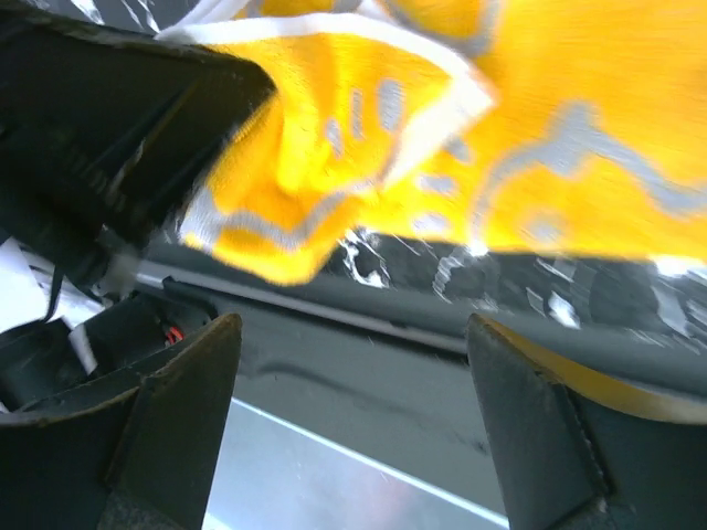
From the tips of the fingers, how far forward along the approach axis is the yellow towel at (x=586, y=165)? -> 4.8 cm
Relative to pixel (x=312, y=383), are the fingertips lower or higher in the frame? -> higher
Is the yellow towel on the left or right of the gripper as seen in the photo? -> right
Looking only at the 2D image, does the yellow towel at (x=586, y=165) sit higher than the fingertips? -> yes
